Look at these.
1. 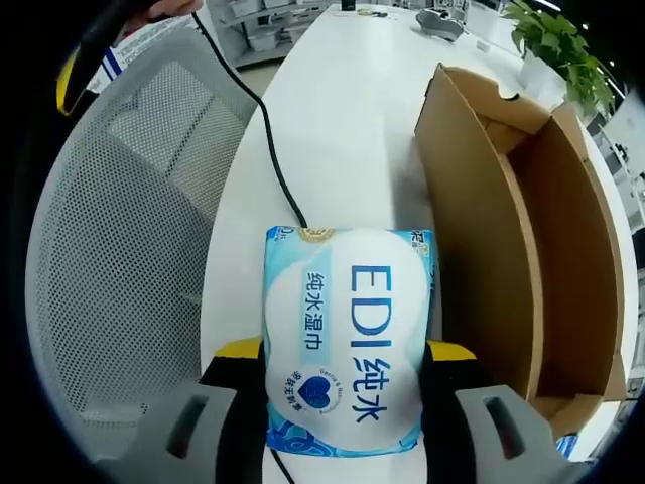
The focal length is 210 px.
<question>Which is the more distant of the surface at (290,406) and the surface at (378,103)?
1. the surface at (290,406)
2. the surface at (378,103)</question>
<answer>2</answer>
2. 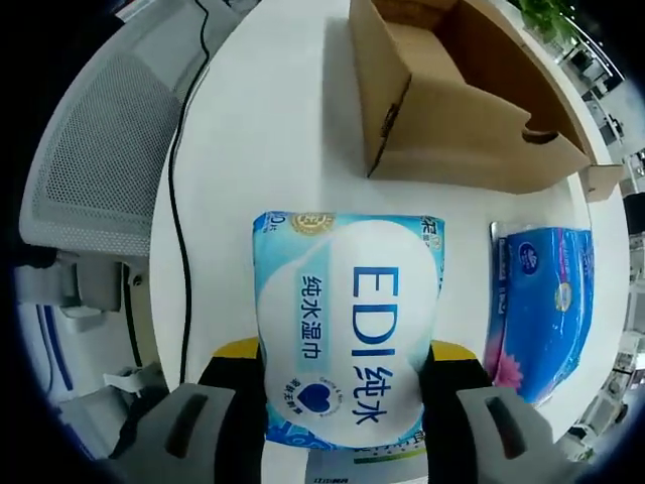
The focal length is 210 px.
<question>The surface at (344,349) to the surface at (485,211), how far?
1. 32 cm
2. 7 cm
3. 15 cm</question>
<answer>3</answer>
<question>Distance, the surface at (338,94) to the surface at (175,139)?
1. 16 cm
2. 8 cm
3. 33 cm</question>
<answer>1</answer>
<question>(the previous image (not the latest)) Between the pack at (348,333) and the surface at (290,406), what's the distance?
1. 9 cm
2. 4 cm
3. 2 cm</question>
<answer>2</answer>
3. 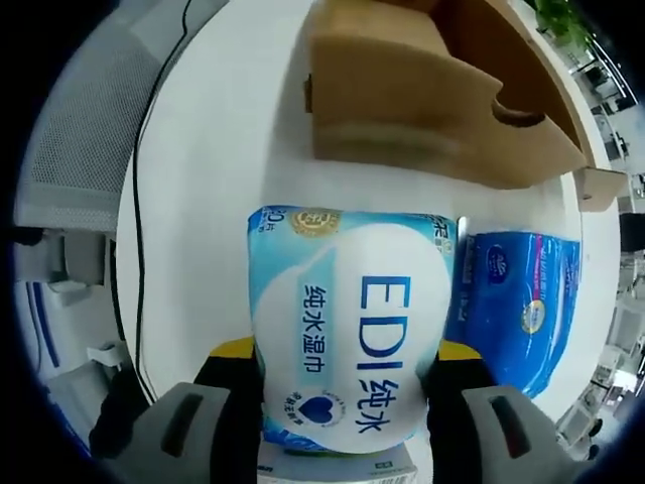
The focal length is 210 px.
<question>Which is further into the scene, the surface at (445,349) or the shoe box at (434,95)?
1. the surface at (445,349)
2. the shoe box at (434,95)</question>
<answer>1</answer>
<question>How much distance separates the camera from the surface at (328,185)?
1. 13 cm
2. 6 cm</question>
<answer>1</answer>
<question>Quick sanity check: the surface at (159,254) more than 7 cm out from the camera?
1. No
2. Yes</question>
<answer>2</answer>
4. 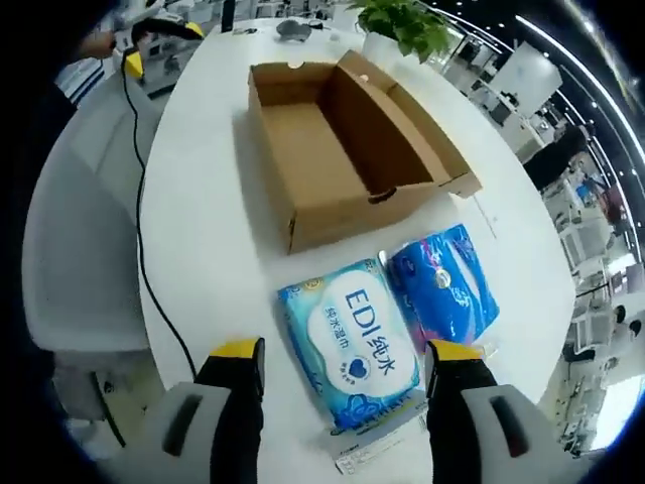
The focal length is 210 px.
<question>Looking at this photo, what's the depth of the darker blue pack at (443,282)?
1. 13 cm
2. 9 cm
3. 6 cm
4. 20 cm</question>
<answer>4</answer>
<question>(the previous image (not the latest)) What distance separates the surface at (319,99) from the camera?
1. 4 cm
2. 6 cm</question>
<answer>2</answer>
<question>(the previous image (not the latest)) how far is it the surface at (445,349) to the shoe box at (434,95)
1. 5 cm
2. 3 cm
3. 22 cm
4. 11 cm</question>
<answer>4</answer>
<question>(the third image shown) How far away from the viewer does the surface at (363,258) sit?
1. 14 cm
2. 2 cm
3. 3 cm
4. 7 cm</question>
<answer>4</answer>
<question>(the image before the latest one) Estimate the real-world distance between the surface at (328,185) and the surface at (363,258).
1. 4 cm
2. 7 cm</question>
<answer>2</answer>
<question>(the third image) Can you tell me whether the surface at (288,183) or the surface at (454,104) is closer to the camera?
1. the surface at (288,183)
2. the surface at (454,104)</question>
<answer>2</answer>
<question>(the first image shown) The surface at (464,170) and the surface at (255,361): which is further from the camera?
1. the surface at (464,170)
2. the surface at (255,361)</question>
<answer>1</answer>
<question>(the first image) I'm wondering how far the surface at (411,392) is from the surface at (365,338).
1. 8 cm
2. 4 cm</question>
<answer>2</answer>
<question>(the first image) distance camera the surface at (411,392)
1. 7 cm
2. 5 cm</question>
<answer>1</answer>
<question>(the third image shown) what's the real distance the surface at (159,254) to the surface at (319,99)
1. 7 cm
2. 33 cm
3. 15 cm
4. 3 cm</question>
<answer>3</answer>
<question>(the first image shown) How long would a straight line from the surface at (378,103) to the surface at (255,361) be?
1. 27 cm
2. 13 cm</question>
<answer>1</answer>
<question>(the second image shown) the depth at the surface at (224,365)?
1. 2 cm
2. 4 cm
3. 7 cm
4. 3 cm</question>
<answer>3</answer>
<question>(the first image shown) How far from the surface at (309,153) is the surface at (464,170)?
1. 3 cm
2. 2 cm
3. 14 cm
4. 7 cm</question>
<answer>3</answer>
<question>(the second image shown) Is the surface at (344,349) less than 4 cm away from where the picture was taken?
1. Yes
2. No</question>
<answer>2</answer>
